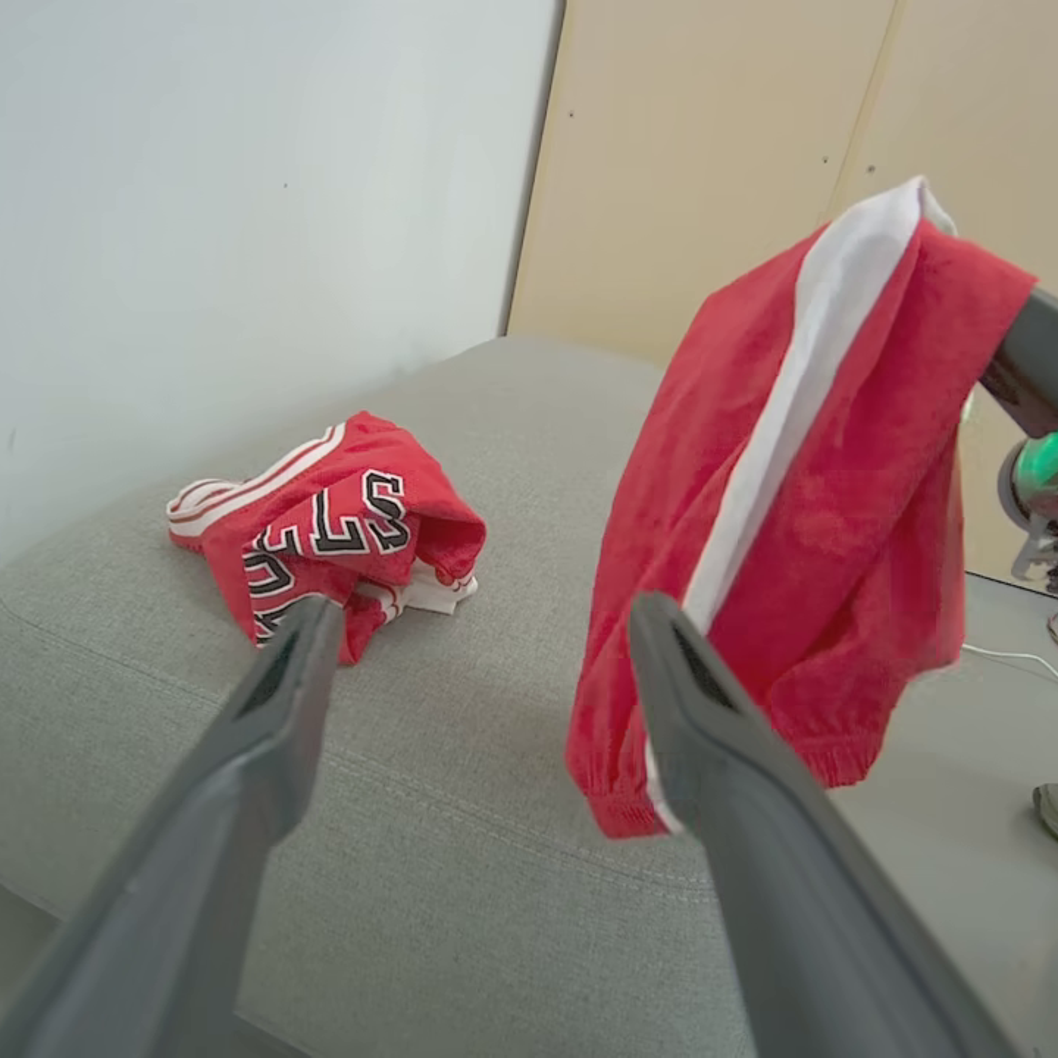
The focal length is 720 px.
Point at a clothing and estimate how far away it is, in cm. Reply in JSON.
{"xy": [351, 526], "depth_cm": 36.3}
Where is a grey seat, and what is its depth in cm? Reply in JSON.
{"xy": [475, 930], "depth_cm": 35.7}
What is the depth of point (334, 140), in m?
0.84
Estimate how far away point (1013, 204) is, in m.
1.25
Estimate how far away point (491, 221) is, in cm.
138.8
